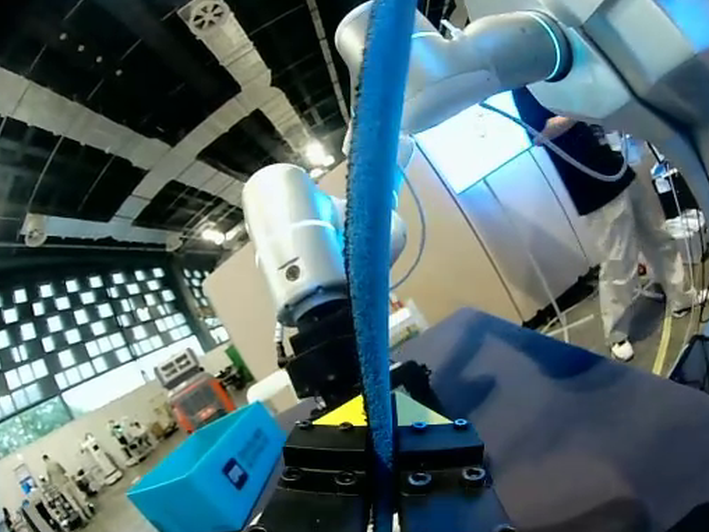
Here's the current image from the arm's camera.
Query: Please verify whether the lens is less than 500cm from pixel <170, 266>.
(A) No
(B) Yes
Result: (A) No
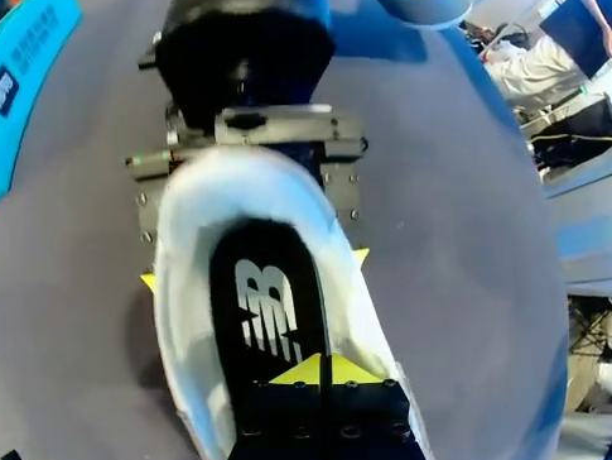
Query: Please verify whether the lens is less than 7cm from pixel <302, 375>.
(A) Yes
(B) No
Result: (B) No
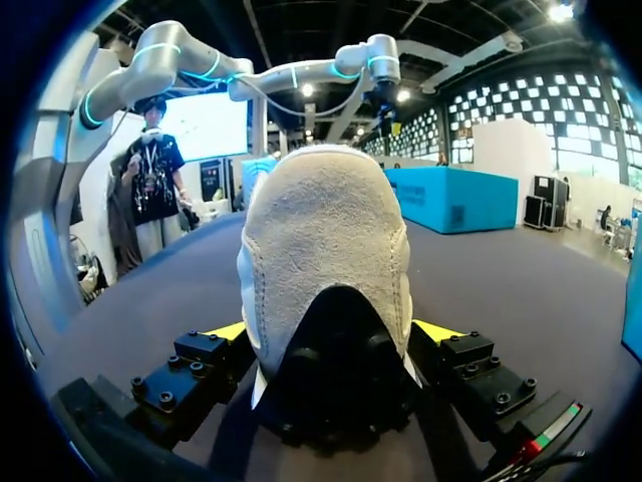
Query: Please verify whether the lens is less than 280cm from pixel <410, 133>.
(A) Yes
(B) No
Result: (B) No
